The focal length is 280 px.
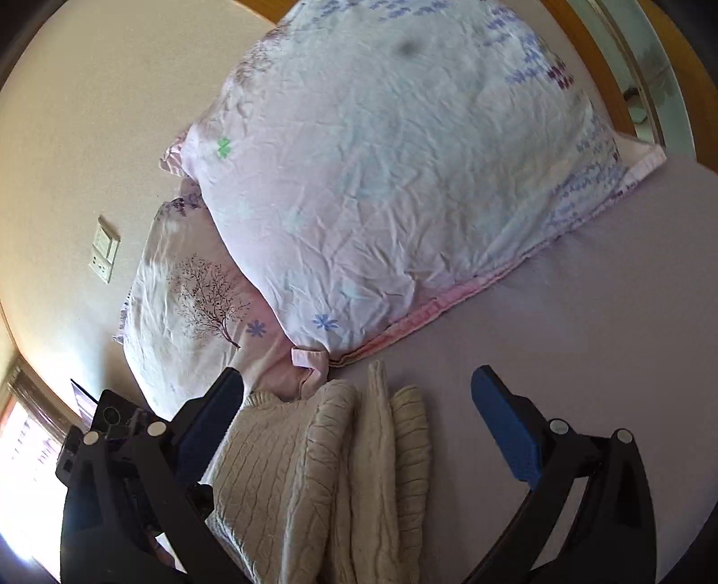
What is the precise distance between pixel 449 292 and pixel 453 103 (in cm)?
16.5

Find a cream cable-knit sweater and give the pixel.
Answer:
[323, 476]

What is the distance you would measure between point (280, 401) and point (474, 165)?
0.334 m

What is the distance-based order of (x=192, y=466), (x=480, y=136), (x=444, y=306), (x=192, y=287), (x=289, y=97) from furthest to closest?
(x=192, y=287) > (x=444, y=306) > (x=289, y=97) > (x=480, y=136) > (x=192, y=466)

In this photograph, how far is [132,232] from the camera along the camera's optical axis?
418 millimetres

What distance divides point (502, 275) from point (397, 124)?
0.161 meters

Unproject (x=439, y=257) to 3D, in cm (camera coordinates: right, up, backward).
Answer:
(6.6, 3.0, -21.6)

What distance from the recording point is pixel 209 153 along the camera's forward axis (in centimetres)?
23.6

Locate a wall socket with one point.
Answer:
(105, 249)

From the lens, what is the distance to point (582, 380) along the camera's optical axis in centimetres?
12.4

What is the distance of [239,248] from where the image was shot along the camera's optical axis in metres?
0.271

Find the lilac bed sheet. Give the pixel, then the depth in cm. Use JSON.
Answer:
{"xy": [583, 360], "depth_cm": 13.1}

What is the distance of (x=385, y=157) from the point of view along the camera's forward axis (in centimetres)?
17.7

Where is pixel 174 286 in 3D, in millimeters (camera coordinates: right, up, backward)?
(-260, 12, -328)

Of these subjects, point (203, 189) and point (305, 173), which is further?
point (203, 189)

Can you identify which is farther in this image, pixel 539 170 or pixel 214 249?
pixel 214 249

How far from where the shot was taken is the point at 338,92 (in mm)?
163

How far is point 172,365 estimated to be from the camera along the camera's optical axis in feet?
1.227

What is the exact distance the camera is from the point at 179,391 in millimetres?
388

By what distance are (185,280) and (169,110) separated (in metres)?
0.292
